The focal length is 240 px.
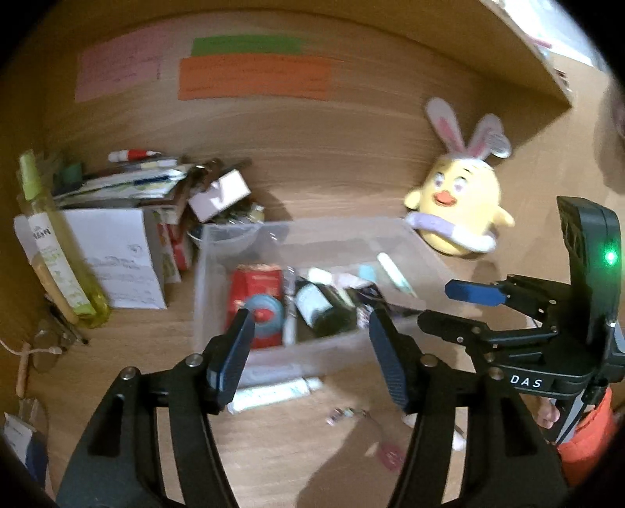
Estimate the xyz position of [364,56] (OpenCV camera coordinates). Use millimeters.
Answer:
(76, -289, 260)

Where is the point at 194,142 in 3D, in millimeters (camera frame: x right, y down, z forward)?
(-164, -153, 279)

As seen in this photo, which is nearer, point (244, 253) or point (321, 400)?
point (321, 400)

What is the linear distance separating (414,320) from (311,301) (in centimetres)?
9.6

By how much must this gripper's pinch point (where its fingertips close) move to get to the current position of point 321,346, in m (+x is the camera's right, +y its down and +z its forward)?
(0.007, 0.031, 0.028)

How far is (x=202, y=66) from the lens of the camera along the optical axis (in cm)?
21.6

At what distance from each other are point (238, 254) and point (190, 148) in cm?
16.8

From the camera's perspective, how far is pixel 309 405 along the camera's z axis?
0.185 m

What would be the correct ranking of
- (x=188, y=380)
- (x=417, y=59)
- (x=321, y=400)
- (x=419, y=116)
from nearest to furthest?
1. (x=188, y=380)
2. (x=321, y=400)
3. (x=417, y=59)
4. (x=419, y=116)

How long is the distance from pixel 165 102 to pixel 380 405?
17.07 inches

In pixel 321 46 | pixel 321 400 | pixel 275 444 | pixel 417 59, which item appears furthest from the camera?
pixel 417 59

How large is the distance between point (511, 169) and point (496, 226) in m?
0.116

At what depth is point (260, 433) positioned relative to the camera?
0.158 m

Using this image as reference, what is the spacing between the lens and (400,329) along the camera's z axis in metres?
0.181

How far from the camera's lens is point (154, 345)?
20.4 cm

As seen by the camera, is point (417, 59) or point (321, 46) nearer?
point (321, 46)

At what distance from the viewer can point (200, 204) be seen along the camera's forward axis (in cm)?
26.5

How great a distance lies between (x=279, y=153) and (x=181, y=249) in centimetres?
19.4

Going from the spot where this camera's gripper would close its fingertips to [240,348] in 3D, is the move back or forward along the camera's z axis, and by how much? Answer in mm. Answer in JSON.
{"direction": "back", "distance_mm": 39}

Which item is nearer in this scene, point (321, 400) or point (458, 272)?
point (321, 400)

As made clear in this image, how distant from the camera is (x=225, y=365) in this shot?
0.074 meters

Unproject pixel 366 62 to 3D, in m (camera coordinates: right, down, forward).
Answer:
(0.080, -0.283, 0.267)

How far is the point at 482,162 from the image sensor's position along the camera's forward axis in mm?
313

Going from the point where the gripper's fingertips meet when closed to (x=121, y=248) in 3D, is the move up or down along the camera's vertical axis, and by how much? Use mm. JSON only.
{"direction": "up", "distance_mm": 39}

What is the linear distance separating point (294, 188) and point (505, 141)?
0.395 meters

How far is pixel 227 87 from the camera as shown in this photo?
0.812 ft

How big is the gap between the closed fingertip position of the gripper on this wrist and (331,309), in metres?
0.080
